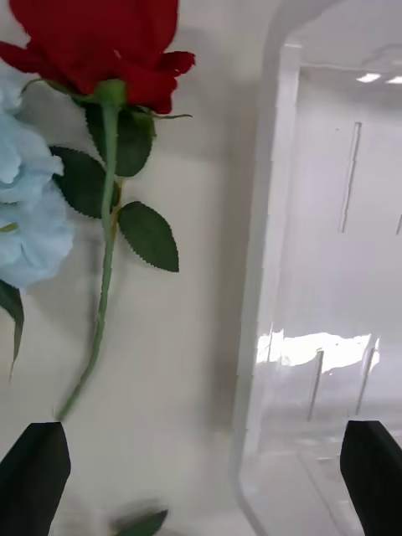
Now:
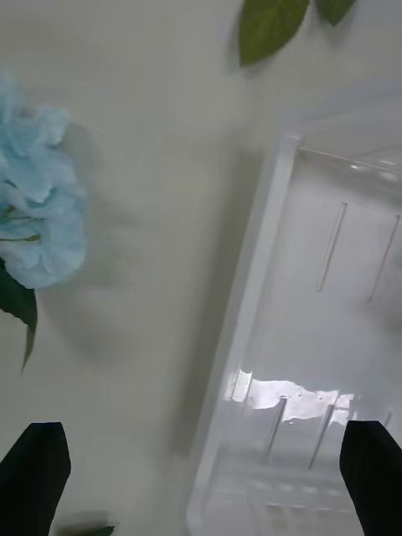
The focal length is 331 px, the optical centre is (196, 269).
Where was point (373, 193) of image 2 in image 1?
[389, 104]
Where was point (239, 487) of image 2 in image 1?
[288, 447]
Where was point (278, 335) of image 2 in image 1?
[305, 285]
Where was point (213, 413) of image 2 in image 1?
[251, 381]
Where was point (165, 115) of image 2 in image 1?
hidden
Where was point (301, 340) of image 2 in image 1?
[331, 286]
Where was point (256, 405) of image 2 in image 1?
[293, 362]
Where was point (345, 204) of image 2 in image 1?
[359, 124]
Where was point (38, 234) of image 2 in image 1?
[15, 223]
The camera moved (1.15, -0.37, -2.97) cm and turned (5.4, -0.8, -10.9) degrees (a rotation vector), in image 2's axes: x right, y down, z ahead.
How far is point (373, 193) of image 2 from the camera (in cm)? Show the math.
In image 1: (389, 104)
Lens distortion: small
Without the rotation = (389, 104) rotated by (-5.4, 0.8, 10.9) degrees = (412, 178)
Parallax in x = 412 - 373 = 39 px
Pixels from centre = 412 - 196 = 216 px
Depth = (focal length × move right - pixels from centre × move ahead) / parallax = (331 × 1.15 - 216 × (-2.97)) / 39 = (380.65 - (-641.52)) / 39 = 1022.17 / 39 = 26.2 cm
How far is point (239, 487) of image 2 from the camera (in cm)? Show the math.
In image 1: (288, 447)
Lens distortion: too large to triangulate
Depth ≈ 30.9 cm
